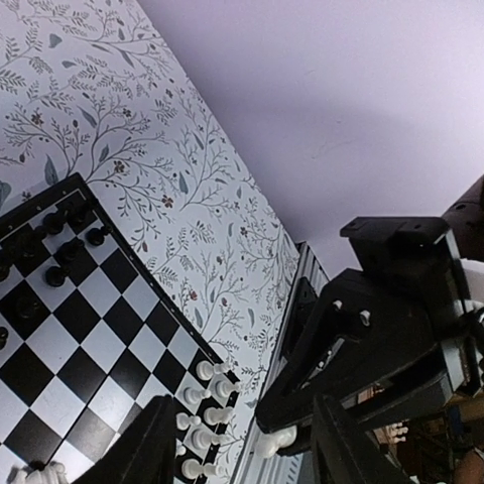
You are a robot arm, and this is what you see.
the white pawn at <184, 420> lateral offset from jaws = left: 52 millimeters
up/down move to align with the white pawn at <184, 420> (tool frame) = down: 171 millimeters
the board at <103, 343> separation from fingertips = 187 millimeters
